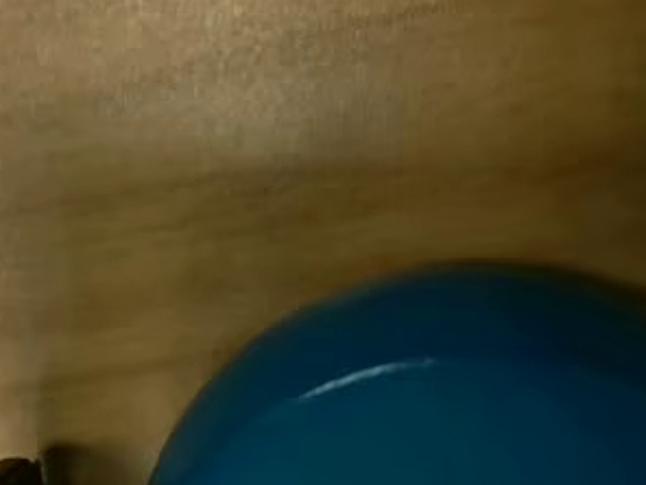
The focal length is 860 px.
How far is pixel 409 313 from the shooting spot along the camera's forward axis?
7.6 cm

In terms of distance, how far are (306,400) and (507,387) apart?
0.056 ft

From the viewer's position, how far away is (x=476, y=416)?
71mm

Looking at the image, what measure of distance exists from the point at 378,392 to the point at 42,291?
41mm

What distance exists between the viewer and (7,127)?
0.089 m

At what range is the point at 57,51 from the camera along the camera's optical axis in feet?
0.281

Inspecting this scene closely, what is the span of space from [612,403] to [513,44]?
3.4 cm

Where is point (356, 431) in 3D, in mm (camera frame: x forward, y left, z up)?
(73, -3, -16)

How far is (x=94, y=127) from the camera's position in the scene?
88 mm

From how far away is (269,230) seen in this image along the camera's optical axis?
89 mm

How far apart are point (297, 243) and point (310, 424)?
2.1cm

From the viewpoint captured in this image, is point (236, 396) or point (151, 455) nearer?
point (236, 396)

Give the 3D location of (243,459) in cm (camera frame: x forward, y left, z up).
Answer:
(7.6, 0.7, -1.9)

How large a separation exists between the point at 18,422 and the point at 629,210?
2.77 inches

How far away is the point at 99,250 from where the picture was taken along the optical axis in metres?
0.092

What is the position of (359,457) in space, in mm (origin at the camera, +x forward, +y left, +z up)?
(74, -3, -18)

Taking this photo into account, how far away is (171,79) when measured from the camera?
0.278ft

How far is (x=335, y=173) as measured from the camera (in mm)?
86

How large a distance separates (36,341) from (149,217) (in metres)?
0.020

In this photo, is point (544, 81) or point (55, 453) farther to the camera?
point (55, 453)
